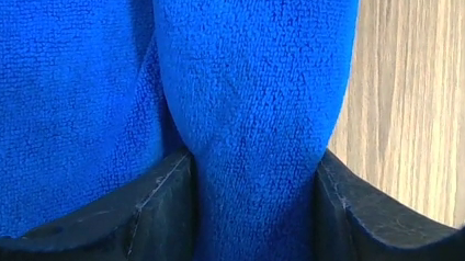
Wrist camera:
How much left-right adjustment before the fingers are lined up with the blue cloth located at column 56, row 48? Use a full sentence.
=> Relative to the jaws, the side-to-side position of the blue cloth located at column 56, row 48 is 2.1 in left.
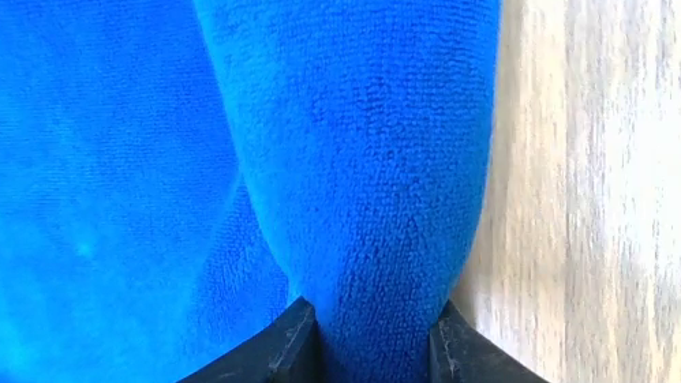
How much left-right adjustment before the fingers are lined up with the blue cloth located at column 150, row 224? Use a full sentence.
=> Relative to the jaws, the side-to-side position of the blue cloth located at column 150, row 224 is 2.9 in left.
